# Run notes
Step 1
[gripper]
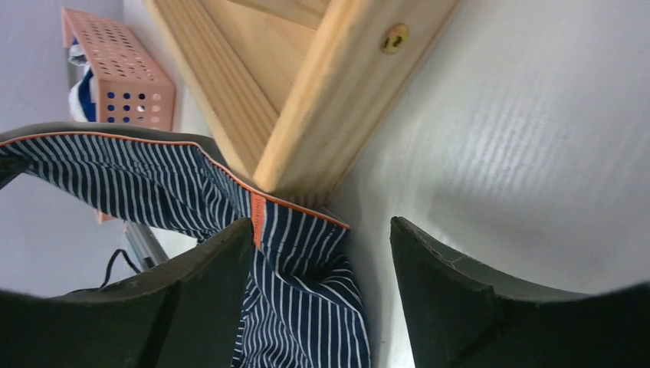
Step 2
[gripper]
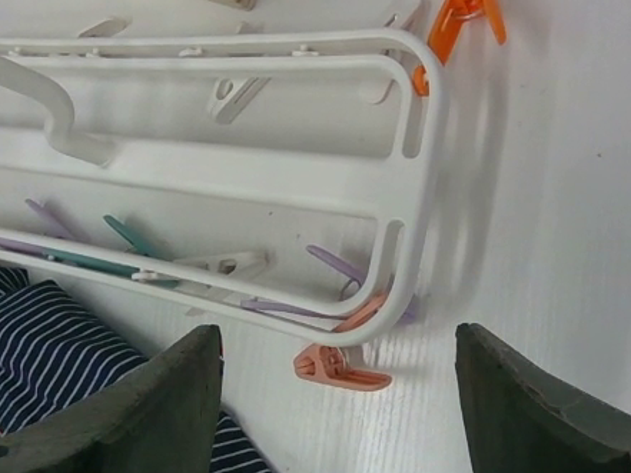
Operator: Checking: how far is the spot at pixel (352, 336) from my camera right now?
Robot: The estimated depth of the spot at pixel (352, 336) from the camera is 24.7 centimeters.
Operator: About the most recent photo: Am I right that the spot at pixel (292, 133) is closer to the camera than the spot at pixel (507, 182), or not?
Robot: No
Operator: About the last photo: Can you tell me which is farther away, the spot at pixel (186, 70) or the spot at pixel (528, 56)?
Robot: Between the spot at pixel (186, 70) and the spot at pixel (528, 56), the greater distance from the camera belongs to the spot at pixel (186, 70).
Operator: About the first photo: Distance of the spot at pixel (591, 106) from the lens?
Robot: In camera coordinates, the spot at pixel (591, 106) has a depth of 10.7 centimeters.
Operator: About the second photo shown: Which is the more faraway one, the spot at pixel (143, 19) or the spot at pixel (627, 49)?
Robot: Of the spot at pixel (143, 19) and the spot at pixel (627, 49), the more remote from the camera is the spot at pixel (143, 19).
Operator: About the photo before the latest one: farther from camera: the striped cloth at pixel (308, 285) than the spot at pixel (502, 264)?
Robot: Yes
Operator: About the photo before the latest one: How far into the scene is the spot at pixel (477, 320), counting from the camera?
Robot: In camera coordinates, the spot at pixel (477, 320) has a depth of 6.5 centimeters.
